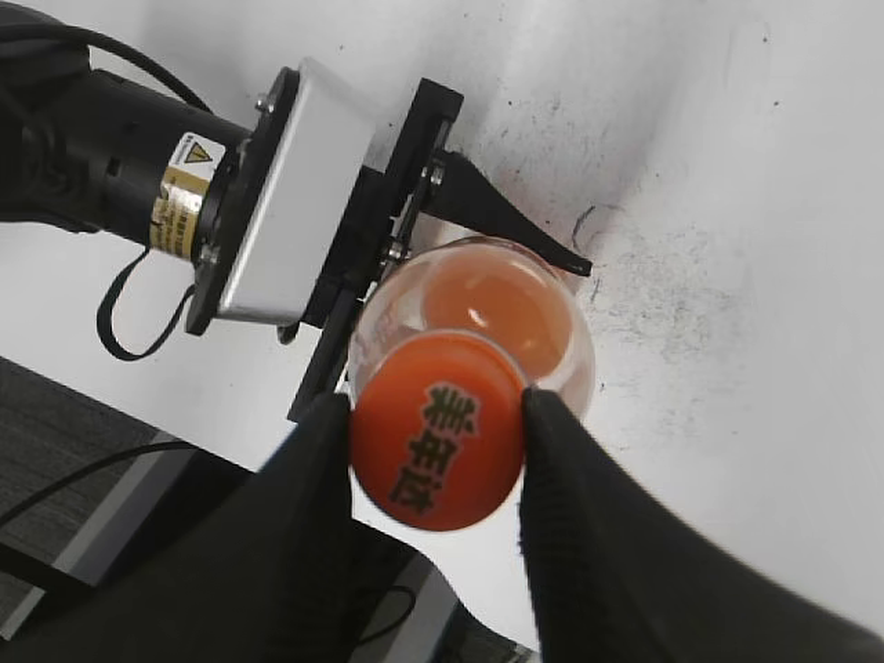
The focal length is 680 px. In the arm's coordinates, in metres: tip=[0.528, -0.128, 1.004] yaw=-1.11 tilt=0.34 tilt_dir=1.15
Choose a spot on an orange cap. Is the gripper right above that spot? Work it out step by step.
Orange cap: at (438, 449)
Going straight down, the gripper lands at: (439, 448)
Error right in the picture ≈ 0.002 m
Error up in the picture ≈ 0.004 m
Picture right, in the arm's axes = (cos(yaw), sin(yaw)) = (cos(-1.11), sin(-1.11)) = (0.445, -0.896)
Picture up, in the arm's axes = (-sin(yaw), cos(yaw)) = (0.896, 0.445)
Move = error right × picture right + error up × picture up = 0.002 × (0.445, -0.896) + 0.004 × (0.896, 0.445) = (0.004, 0.000) m
New position = tip + move = (0.528, -0.128) + (0.004, 0.000) = (0.532, -0.128) m
Distance to move = √(0.004² + 0.000²) = 0.004 m
Lined up (within 0.02 m)? 0.004 < 0.02, so yes
